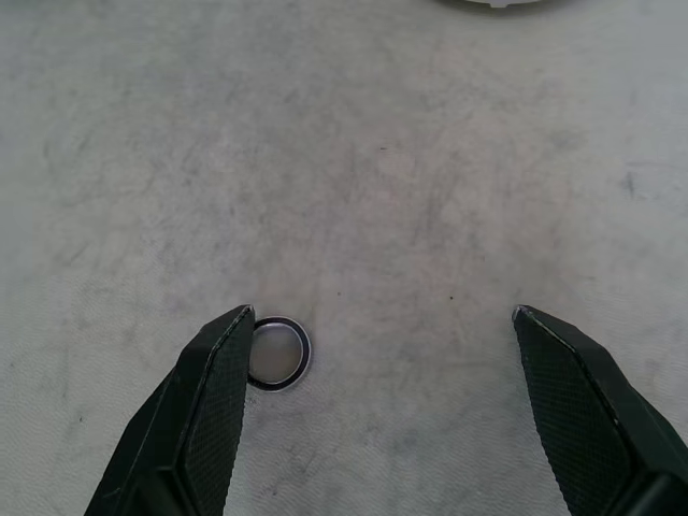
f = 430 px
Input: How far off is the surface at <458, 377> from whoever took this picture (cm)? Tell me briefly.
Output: Roughly 10.8 centimeters from the viewpoint.
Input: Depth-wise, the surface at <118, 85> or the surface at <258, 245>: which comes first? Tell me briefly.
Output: The surface at <258, 245>, it seems.
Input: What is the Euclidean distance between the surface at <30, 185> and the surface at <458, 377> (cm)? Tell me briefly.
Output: Around 16.2 centimeters, point to point.
